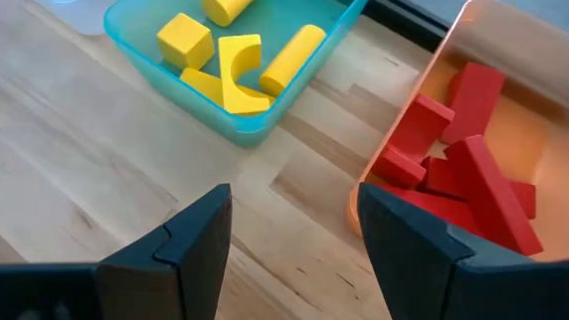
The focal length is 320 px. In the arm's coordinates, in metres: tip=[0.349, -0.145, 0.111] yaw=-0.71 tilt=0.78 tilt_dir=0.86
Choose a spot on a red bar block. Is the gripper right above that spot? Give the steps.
Red bar block: pixel (494, 205)
Where the gripper would land: (283, 242)
Offset right in the image ≈ 0.128 m
Offset up in the image ≈ 0.017 m
Image right, in the arm's axes = (cos(yaw), sin(yaw)) = (cos(-0.71), sin(-0.71)) = (0.758, -0.652)
Image up, in the arm's axes = (-sin(yaw), cos(yaw)) = (0.652, 0.758)
Move = offset right · image right + offset up · image up = 0.128 · (0.758, -0.652) + 0.017 · (0.652, 0.758) = (0.108, -0.071) m
New position = tip + move = (0.349, -0.145) + (0.108, -0.071) = (0.457, -0.216) m
Length of the move = √(0.108² + (-0.071)²) = 0.129 m
Lined up (within 0.02 m)? 0.129 ≥ 0.02, so no
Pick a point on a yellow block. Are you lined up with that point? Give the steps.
Yellow block: pixel (293, 56)
Where the gripper would land: (283, 242)
Offset right in the image ≈ 0.008 m
Offset up in the image ≈ 0.128 m
Image right, in the arm's axes = (cos(yaw), sin(yaw)) = (cos(-0.71), sin(-0.71)) = (0.758, -0.652)
Image up, in the arm's axes = (-sin(yaw), cos(yaw)) = (0.652, 0.758)
Move = offset right · image right + offset up · image up = 0.008 · (0.758, -0.652) + 0.128 · (0.652, 0.758) = (0.090, 0.092) m
New position = tip + move = (0.349, -0.145) + (0.090, 0.092) = (0.439, -0.053) m
Length of the move = √(0.090² + 0.092²) = 0.129 m
Lined up (within 0.02 m)? 0.129 ≥ 0.02, so no
